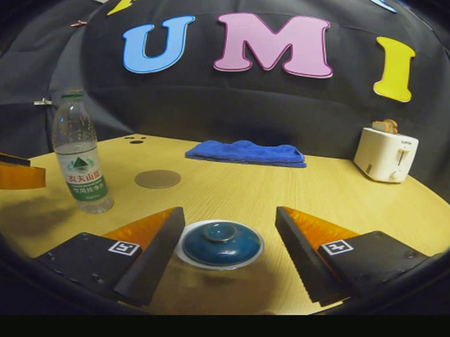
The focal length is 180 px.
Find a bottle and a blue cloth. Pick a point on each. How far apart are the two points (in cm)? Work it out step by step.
Bottle: at (90, 197), depth ≈ 20.9 cm
Blue cloth: at (242, 153), depth ≈ 56.4 cm
Gap in the image plane ≈ 26.2 cm
Depth gap = 56.4 - 20.9 = 35.5 cm
Distance = sqrt(gap in the image plane^2 + depth gap^2) = sqrt(26.2^2 + 35.5^2) = 44.1 cm
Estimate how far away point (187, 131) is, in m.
0.72
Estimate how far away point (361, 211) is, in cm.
26.4
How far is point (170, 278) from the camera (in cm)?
13.7
